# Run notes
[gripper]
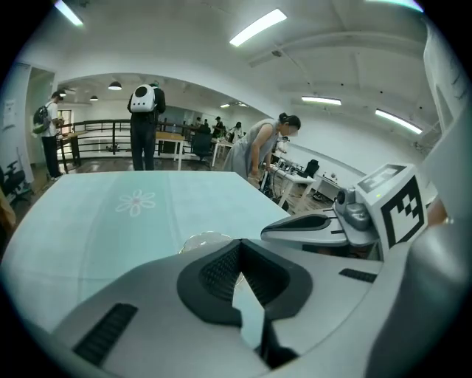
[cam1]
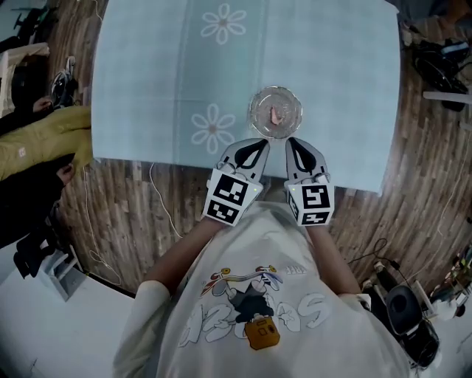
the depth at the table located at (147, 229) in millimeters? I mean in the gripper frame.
262 mm.
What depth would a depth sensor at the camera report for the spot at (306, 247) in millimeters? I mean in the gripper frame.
It's roughly 110 mm from the lens.
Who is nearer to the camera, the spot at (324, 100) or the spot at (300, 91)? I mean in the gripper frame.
The closer one is the spot at (324, 100).
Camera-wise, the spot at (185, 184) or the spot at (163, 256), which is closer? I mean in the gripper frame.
I'd say the spot at (163, 256).
